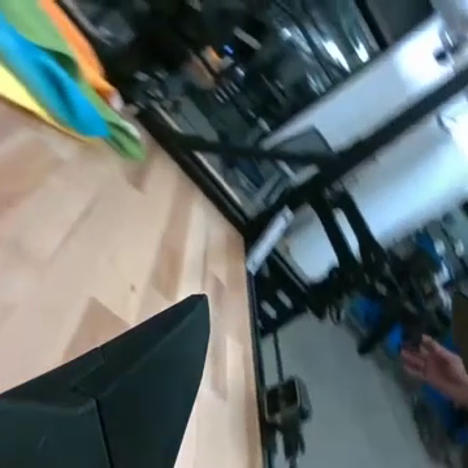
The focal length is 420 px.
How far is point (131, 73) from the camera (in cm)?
66.4
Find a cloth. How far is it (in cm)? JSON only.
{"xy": [33, 65], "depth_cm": 43.0}
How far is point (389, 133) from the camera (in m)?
0.773
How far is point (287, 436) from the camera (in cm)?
44.9
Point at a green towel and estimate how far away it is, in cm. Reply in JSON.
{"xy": [125, 137], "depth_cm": 58.2}
